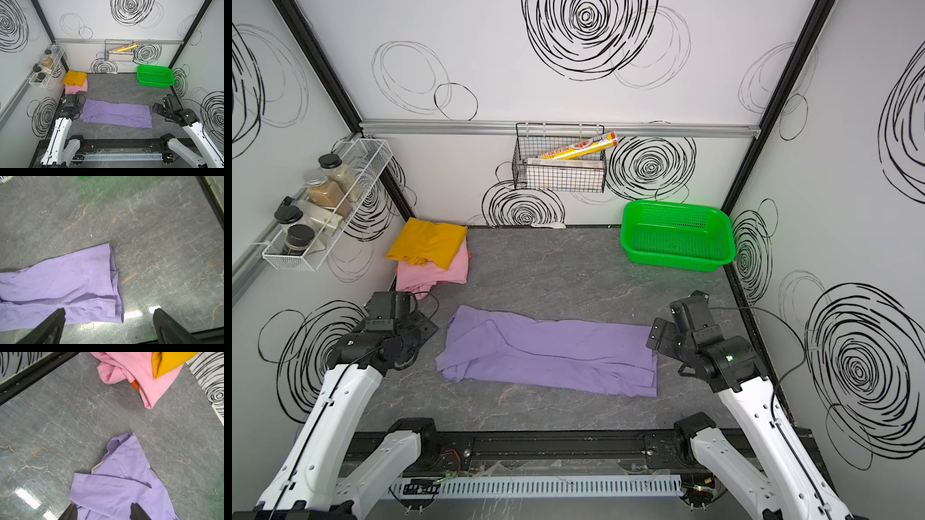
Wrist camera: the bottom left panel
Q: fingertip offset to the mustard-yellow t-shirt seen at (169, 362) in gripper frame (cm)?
14 to the right, 14 up, 22 forward
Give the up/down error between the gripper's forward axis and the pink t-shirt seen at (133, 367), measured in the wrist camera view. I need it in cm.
13 up
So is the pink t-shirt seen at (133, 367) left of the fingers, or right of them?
right
